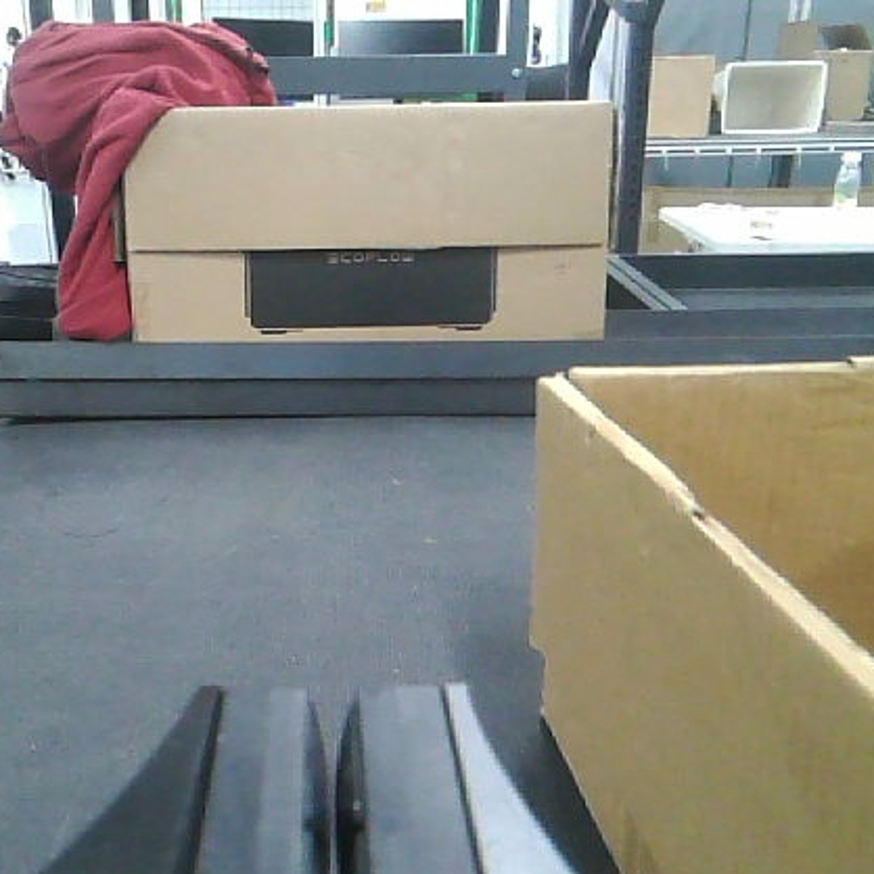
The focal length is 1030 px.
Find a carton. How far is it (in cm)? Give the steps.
Pixel: (358, 220)
Edge pixels: (124, 221), (607, 221)
Size in pixels = 607 - 124 = 483 px
Physical size ≈ 44.4 cm
Distance = focal length × physical size / size in pixels = 1030 × 44.4 / 483 = 94.7 cm
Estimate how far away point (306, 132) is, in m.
0.925
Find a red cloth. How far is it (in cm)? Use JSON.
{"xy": [88, 84], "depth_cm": 94.9}
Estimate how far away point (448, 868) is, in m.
0.076
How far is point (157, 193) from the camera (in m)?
0.935
